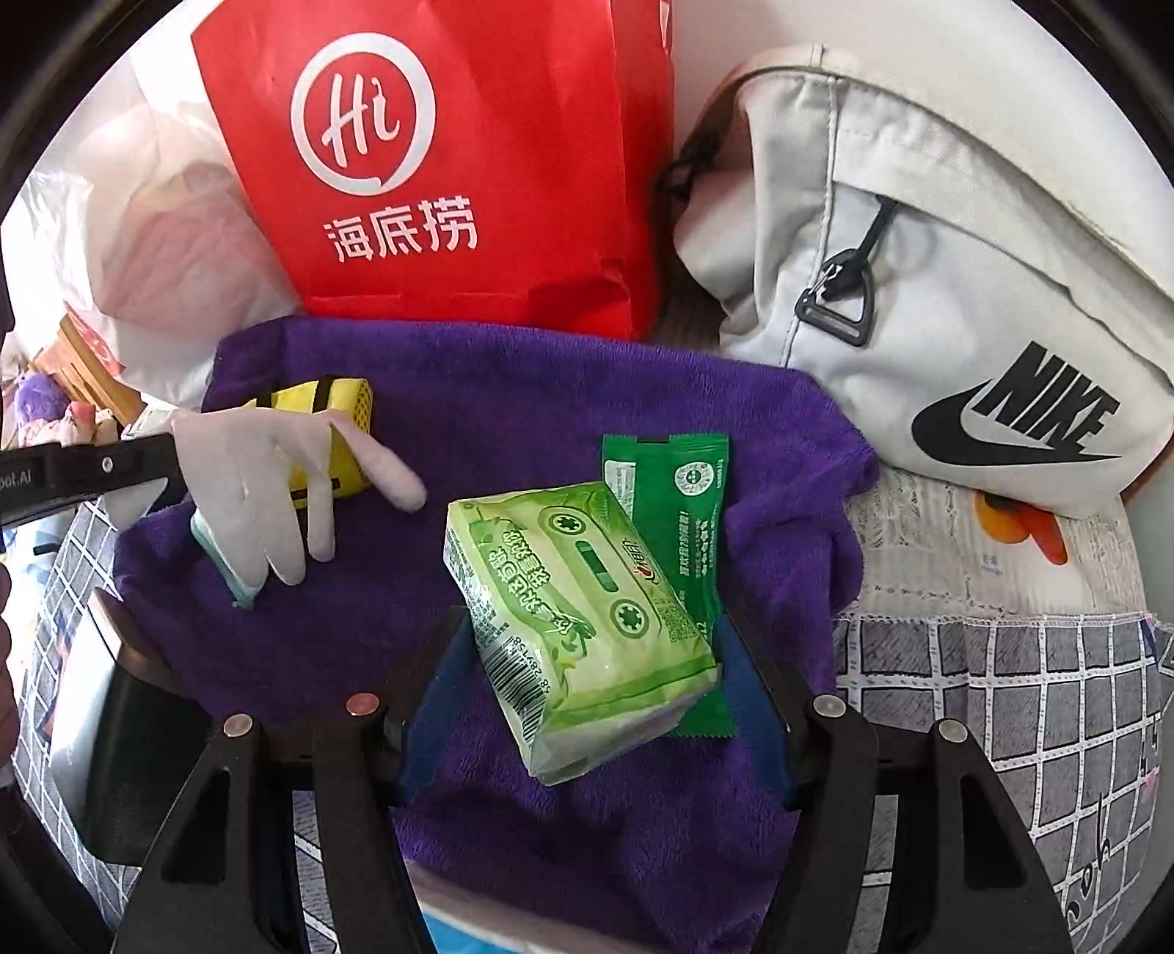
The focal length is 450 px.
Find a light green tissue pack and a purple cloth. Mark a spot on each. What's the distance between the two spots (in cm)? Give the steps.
Light green tissue pack: at (596, 660), depth ≈ 9.3 cm
Purple cloth: at (666, 846), depth ≈ 10.5 cm
Difference across the image ≈ 7.2 cm
Depth difference = 10.5 − 9.3 = 1.2 cm
Straight-line distance = √(difference across the image² + depth difference²) = √(7.2² + 1.2²) = 7.3 cm
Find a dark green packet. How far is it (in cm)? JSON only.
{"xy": [670, 485], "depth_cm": 18.1}
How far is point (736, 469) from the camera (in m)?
0.177
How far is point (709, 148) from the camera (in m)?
0.169
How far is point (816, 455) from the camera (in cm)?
15.1
